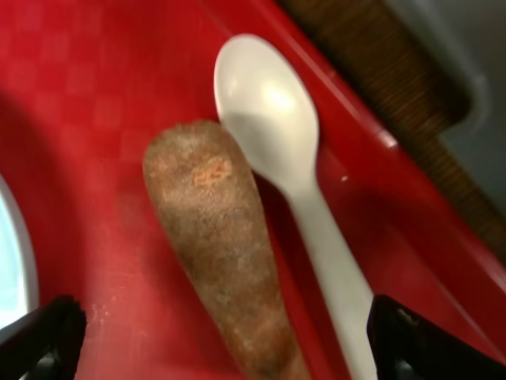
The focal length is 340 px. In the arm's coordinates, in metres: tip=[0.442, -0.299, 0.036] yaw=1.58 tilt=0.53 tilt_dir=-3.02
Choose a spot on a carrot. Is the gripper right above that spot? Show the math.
Carrot: pixel (220, 243)
Going straight down, the gripper lands at: (225, 301)
Offset right in the picture ≈ -0.002 m
Offset up in the picture ≈ 0.019 m
Picture right, in the arm's axes = (cos(yaw), sin(yaw)) = (cos(1.58), sin(1.58)) = (-0.009, 1.000)
Picture up, in the arm's axes = (-sin(yaw), cos(yaw)) = (-1.000, -0.009)
Move = offset right × picture right + offset up × picture up = -0.002 × (-0.009, 1.000) + 0.019 × (-1.000, -0.009) = (-0.019, -0.002) m
Goal = tip + move = (0.442, -0.299) + (-0.019, -0.002) = (0.423, -0.301) m
Distance to move = √((-0.019)² + (-0.002)²) = 0.019 m
Lined up (within 0.02 m)? 0.019 < 0.02, so yes
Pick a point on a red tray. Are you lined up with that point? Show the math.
Red tray: pixel (46, 86)
Going straight down, the gripper lands at: (225, 301)
Offset right in the picture ≈ -0.076 m
Offset up in the picture ≈ 0.080 m
Picture right, in the arm's axes = (cos(yaw), sin(yaw)) = (cos(1.58), sin(1.58)) = (-0.009, 1.000)
Picture up, in the arm's axes = (-sin(yaw), cos(yaw)) = (-1.000, -0.009)
Move = offset right × picture right + offset up × picture up = -0.076 × (-0.009, 1.000) + 0.080 × (-1.000, -0.009) = (-0.079, -0.077) m
Goal = tip + move = (0.442, -0.299) + (-0.079, -0.077) = (0.363, -0.376) m
Distance to move = √((-0.079)² + (-0.077)²) = 0.110 m
Lined up (within 0.02 m)? 0.110 ≥ 0.02, so no
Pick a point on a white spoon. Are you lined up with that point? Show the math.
White spoon: pixel (278, 116)
Going straight down, the gripper lands at: (225, 301)
Offset right in the picture ≈ 0.018 m
Offset up in the picture ≈ 0.063 m
Picture right, in the arm's axes = (cos(yaw), sin(yaw)) = (cos(1.58), sin(1.58)) = (-0.009, 1.000)
Picture up, in the arm's axes = (-sin(yaw), cos(yaw)) = (-1.000, -0.009)
Move = offset right × picture right + offset up × picture up = 0.018 × (-0.009, 1.000) + 0.063 × (-1.000, -0.009) = (-0.063, 0.017) m
Goal = tip + move = (0.442, -0.299) + (-0.063, 0.017) = (0.379, -0.282) m
Distance to move = √((-0.063)² + 0.017²) = 0.065 m
Lined up (within 0.02 m)? 0.065 ≥ 0.02, so no
